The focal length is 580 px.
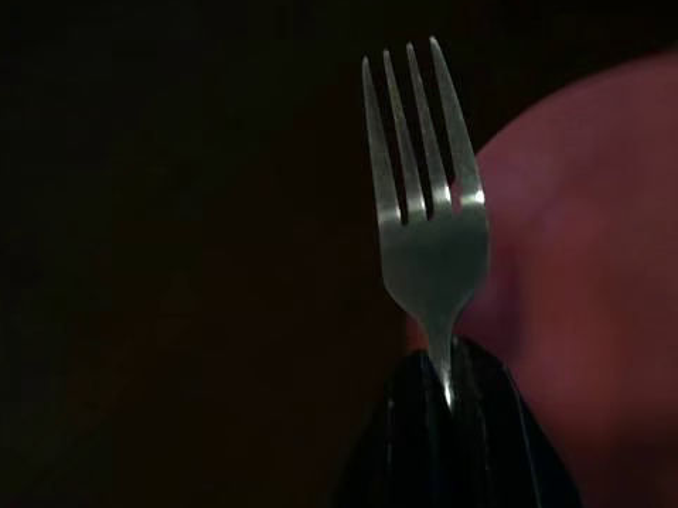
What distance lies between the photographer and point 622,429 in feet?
0.446

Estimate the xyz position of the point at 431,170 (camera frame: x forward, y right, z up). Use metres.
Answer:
(0.124, 0.020, 0.018)

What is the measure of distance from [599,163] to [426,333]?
4.19 inches

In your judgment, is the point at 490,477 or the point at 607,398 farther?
the point at 607,398

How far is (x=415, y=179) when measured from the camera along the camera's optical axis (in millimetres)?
123

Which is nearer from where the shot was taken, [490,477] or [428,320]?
[490,477]

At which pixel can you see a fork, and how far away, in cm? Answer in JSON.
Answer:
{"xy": [436, 261], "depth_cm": 11.6}

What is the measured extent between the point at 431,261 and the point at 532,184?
0.078 m

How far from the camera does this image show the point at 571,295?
6.30 inches

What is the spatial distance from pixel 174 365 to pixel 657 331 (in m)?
0.154

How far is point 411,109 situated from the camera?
0.434 ft

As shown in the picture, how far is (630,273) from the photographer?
0.160 m

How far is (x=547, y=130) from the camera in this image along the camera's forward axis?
0.185 m

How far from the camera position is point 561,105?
18.8cm

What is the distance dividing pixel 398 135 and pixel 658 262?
0.091m

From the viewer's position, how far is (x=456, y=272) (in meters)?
0.114

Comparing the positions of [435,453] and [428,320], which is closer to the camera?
[435,453]

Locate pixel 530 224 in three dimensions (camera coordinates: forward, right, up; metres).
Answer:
(0.172, 0.059, 0.009)
